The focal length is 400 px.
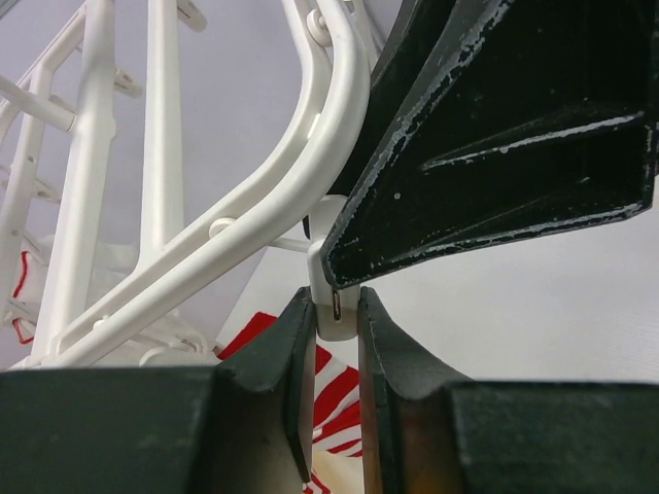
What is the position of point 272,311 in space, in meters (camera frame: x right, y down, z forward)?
(-0.107, 0.109, 0.692)

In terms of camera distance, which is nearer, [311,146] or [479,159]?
[479,159]

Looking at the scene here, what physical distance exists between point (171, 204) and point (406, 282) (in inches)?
17.82

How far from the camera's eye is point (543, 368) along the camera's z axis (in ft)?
1.342

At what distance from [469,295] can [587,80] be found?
43.5cm

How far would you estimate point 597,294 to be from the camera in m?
0.418

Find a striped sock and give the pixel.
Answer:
(332, 396)

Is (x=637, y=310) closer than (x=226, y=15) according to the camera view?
Yes

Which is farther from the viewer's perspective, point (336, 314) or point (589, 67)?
point (336, 314)

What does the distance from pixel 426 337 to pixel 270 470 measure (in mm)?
466

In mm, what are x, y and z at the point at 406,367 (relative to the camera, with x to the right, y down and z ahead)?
(14, 23, 78)

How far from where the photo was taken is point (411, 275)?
0.569 m

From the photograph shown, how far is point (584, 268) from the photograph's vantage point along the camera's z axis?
440mm

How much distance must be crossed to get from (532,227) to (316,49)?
93 mm

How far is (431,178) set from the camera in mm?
99

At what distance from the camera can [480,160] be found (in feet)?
0.319

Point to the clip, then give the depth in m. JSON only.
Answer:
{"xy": [336, 304], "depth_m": 0.128}

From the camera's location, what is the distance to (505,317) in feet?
1.512

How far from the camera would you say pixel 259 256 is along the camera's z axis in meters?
0.788
